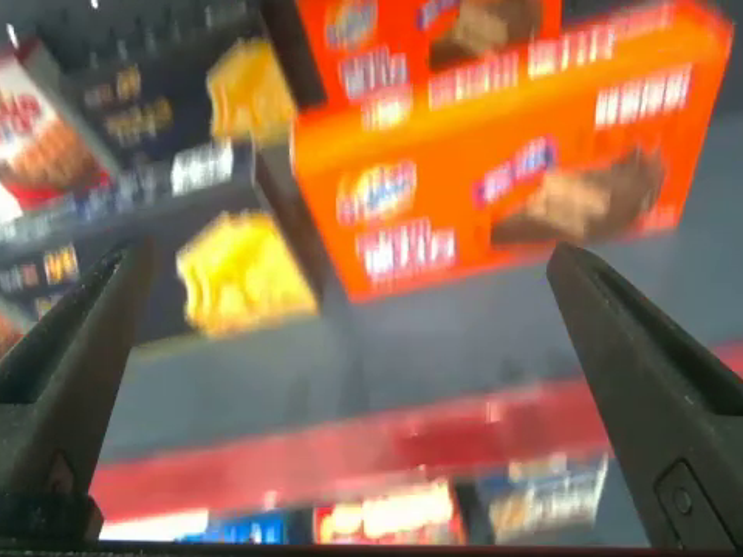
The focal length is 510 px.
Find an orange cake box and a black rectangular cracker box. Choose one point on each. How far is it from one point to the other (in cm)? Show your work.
Orange cake box: at (533, 153), depth ≈ 22.3 cm
Black rectangular cracker box: at (181, 95), depth ≈ 39.2 cm
Difference in the image plane ≈ 21.8 cm
Depth difference = 39.2 - 22.3 = 16.9 cm
Distance = √(difference in the image plane² + depth difference²) = √(21.8² + 16.9²) = 27.6 cm
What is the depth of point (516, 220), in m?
0.253
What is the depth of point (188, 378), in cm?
30.3
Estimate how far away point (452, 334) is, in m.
0.264
